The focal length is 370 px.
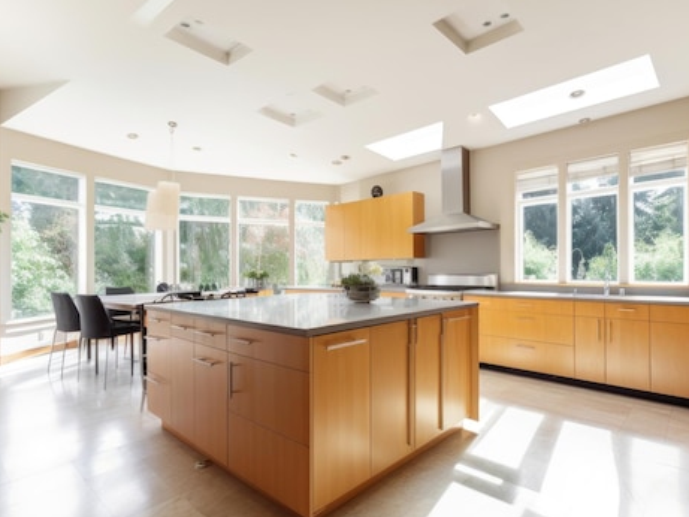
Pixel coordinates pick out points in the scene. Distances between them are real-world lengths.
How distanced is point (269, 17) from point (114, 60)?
163 centimetres

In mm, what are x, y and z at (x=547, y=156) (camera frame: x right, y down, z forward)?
(2451, -1227, 4230)

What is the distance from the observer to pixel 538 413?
2.80 metres

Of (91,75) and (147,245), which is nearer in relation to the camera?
(91,75)

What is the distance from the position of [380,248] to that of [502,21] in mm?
3642

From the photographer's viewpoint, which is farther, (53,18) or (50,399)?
(50,399)

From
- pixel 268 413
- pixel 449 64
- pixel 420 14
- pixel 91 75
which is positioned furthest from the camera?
pixel 91 75

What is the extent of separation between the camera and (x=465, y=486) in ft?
6.16

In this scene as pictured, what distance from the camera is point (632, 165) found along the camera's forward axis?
12.0 feet

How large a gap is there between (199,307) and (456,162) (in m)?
3.81

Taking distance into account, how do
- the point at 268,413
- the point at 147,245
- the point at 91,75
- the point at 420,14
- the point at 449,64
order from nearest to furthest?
the point at 268,413 < the point at 420,14 < the point at 449,64 < the point at 91,75 < the point at 147,245

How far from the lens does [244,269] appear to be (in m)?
7.20

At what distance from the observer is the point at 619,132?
3700 millimetres

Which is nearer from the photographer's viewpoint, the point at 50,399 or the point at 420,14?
the point at 420,14

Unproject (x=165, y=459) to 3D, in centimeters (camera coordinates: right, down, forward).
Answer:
(-107, 122, 228)

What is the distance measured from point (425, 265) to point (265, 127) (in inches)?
118

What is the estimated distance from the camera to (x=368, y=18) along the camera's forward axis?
2563 millimetres

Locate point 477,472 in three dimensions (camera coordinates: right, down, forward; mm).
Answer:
(760, 1213, 2001)

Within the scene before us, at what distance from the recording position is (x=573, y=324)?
11.2 feet

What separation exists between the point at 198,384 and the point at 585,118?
14.5ft

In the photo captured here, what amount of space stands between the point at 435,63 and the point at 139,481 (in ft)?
11.7

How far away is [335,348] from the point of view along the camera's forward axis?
5.44ft

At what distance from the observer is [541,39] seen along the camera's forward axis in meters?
2.64
